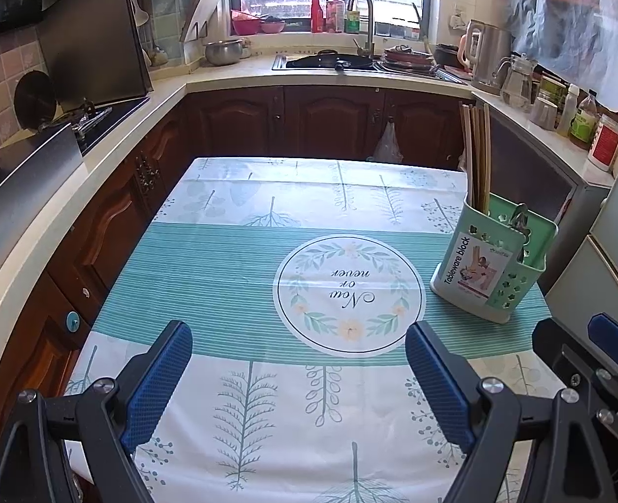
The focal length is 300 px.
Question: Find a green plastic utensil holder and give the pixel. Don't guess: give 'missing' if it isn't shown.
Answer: 494,267

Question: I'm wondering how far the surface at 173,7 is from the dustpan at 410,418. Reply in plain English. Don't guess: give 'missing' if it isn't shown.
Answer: missing

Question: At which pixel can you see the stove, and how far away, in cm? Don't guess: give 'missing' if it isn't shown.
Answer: 101,118, 61.8 centimetres

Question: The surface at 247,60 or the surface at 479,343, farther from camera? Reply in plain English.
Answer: From the camera's viewpoint, the farther of the surface at 247,60 and the surface at 479,343 is the surface at 247,60.

